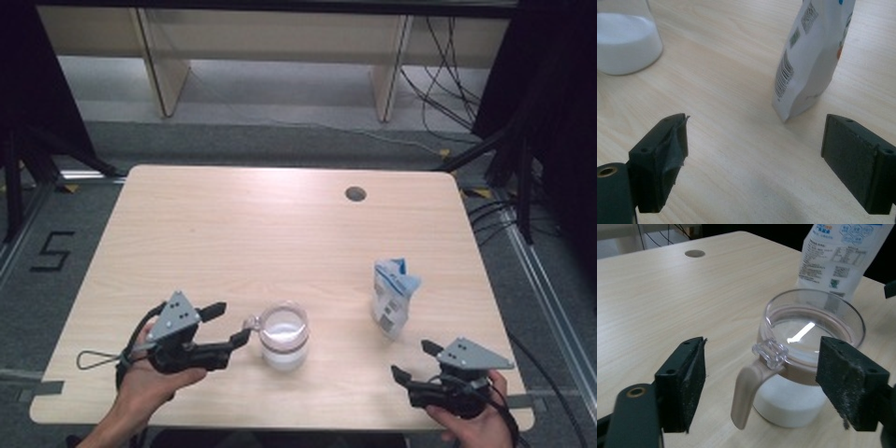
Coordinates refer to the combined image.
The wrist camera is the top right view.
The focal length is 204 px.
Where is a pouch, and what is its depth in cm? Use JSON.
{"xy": [811, 56], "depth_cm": 11.9}
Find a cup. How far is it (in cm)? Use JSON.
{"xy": [617, 39], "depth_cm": 19.0}
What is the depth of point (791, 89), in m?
0.14
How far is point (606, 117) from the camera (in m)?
0.19
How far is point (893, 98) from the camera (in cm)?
18.8
